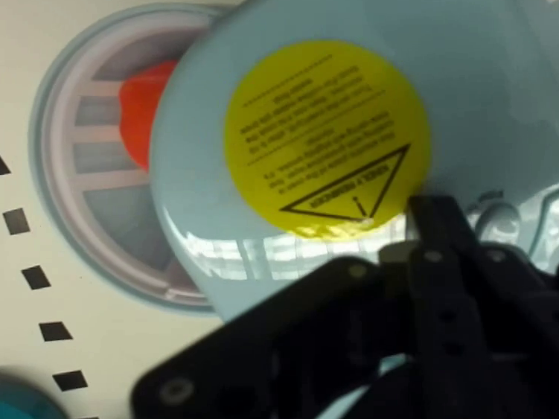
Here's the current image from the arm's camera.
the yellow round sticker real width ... 6 centimeters.
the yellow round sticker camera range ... 17 centimeters.
